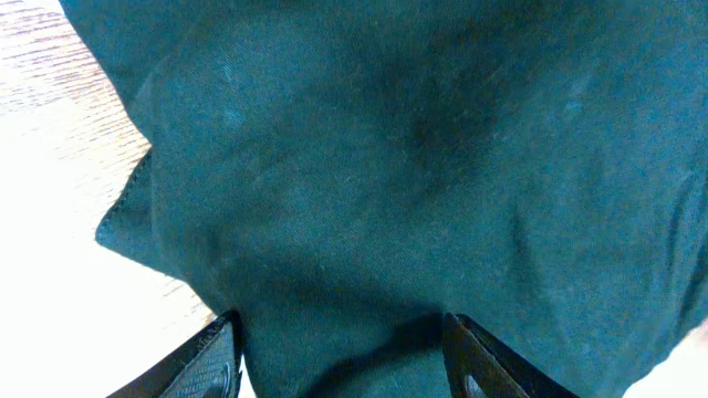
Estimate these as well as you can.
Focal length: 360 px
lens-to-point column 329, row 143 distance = 98 millimeters
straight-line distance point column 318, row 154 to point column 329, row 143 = 4 millimeters
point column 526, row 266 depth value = 107 millimeters
